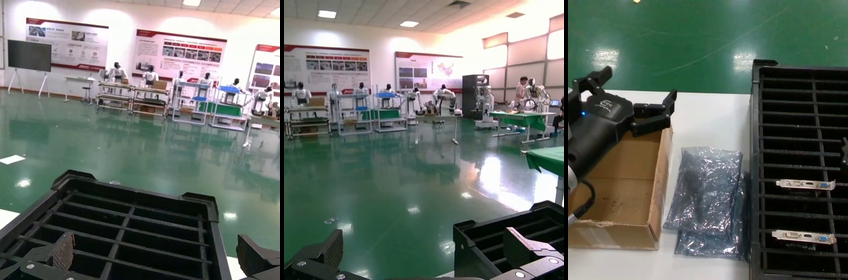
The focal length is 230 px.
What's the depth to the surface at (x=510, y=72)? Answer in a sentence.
In camera coordinates, the surface at (x=510, y=72) has a depth of 7.58 m.

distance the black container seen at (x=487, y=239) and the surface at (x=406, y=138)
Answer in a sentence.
The estimated distance from the surface at (x=406, y=138) to the black container seen at (x=487, y=239) is 5.02 m.

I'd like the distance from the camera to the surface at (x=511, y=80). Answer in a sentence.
Seen from the camera, the surface at (x=511, y=80) lies at a depth of 7.59 m.

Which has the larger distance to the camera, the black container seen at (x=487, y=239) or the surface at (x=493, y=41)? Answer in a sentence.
Checking the black container seen at (x=487, y=239) against the surface at (x=493, y=41), the farther from the camera turns out to be the surface at (x=493, y=41).

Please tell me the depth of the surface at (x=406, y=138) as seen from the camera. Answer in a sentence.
The range from the camera to the surface at (x=406, y=138) is 5.55 m.

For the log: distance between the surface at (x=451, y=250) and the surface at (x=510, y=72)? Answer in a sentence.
The real-world distance between the surface at (x=451, y=250) and the surface at (x=510, y=72) is approximately 7.07 m.

